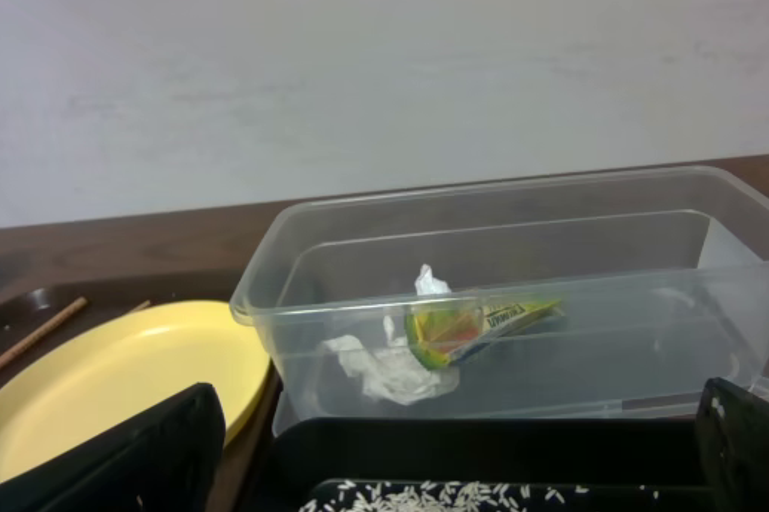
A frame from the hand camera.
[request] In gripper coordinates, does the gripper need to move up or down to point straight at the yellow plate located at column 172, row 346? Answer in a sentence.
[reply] It's down in the gripper's frame.
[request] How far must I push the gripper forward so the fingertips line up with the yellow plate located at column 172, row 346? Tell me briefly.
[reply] About 24.1 centimeters along the axis.
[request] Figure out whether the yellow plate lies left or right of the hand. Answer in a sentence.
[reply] For the yellow plate, it's left.
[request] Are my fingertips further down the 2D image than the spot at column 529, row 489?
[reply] No.
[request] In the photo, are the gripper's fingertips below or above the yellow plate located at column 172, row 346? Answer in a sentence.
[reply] In the photo, the gripper's fingertips are below the yellow plate located at column 172, row 346.
